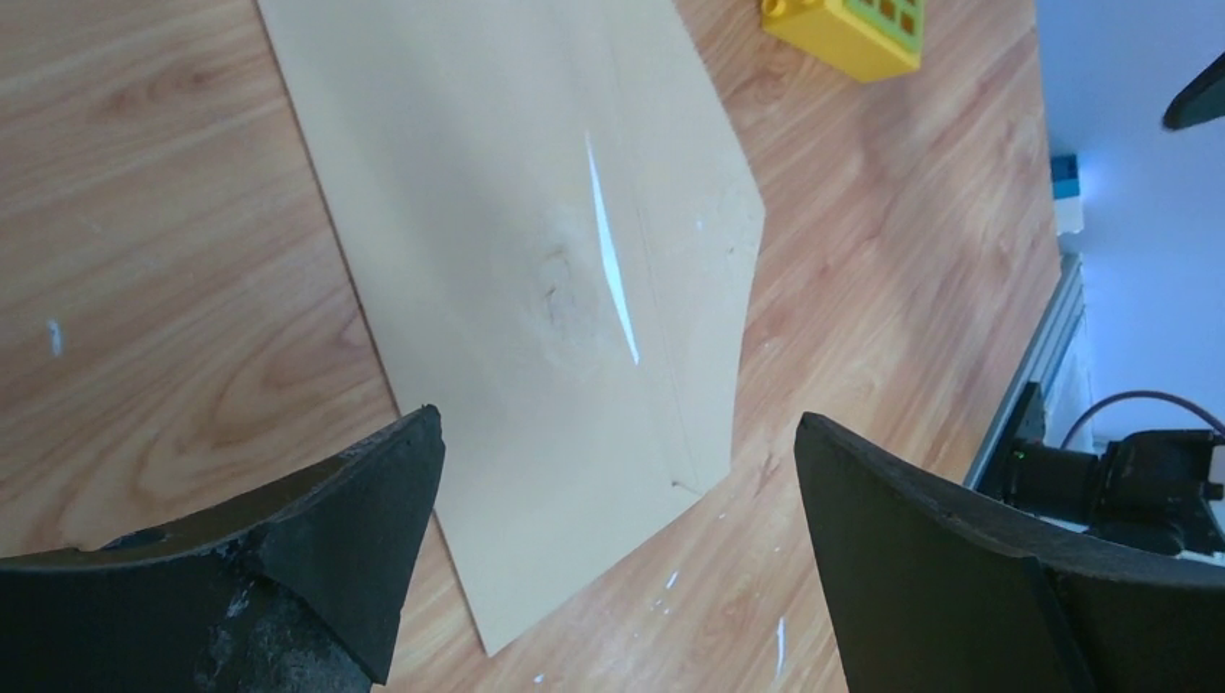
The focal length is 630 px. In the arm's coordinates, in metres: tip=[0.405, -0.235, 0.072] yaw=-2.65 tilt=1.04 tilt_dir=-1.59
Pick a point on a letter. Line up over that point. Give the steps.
Letter: at (613, 267)
Going straight down, the gripper lands at: (487, 400)
Gap right in the picture ≈ 0.050 m
Gap up in the picture ≈ 0.046 m
Picture right, in the arm's axes = (cos(yaw), sin(yaw)) = (cos(-2.65), sin(-2.65)) = (-0.882, -0.472)
Picture up, in the arm's axes = (-sin(yaw), cos(yaw)) = (0.472, -0.882)
Move = gap right · picture right + gap up · picture up = 0.050 · (-0.882, -0.472) + 0.046 · (0.472, -0.882) = (-0.022, -0.064) m
New position = tip + move = (0.405, -0.235) + (-0.022, -0.064) = (0.383, -0.299) m
Distance to move = √((-0.022)² + (-0.064)²) = 0.068 m
Already lined up (within 0.02 m)? 0.068 ≥ 0.02, so no
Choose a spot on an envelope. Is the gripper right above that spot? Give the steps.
Envelope: at (536, 289)
Going straight down, the gripper lands at: (487, 400)
Gap right in the picture ≈ 0.017 m
Gap up in the picture ≈ 0.036 m
Picture right, in the arm's axes = (cos(yaw), sin(yaw)) = (cos(-2.65), sin(-2.65)) = (-0.882, -0.472)
Picture up, in the arm's axes = (-sin(yaw), cos(yaw)) = (0.472, -0.882)
Move = gap right · picture right + gap up · picture up = 0.017 · (-0.882, -0.472) + 0.036 · (0.472, -0.882) = (0.002, -0.040) m
New position = tip + move = (0.405, -0.235) + (0.002, -0.040) = (0.407, -0.275) m
Distance to move = √(0.002² + (-0.040)²) = 0.040 m
Lined up (within 0.02 m)? 0.040 ≥ 0.02, so no
